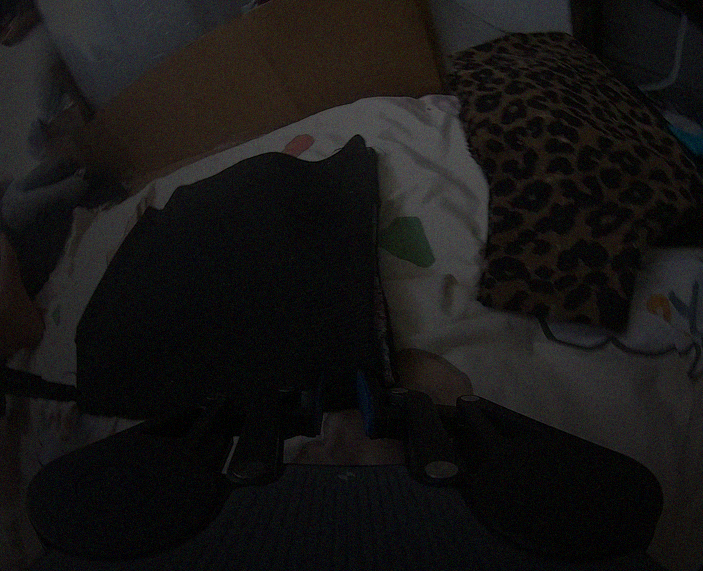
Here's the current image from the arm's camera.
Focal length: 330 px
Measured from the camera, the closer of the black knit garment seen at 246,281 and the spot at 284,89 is the black knit garment seen at 246,281.
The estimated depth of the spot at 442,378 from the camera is 161 millimeters.
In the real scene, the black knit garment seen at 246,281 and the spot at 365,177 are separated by 131 millimeters, point to point.
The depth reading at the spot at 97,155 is 603 millimeters.
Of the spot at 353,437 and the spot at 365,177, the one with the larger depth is the spot at 365,177.
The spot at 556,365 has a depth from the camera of 146 millimeters.
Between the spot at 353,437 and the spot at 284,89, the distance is 485 millimeters.
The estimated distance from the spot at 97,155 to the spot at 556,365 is 982 millimeters.
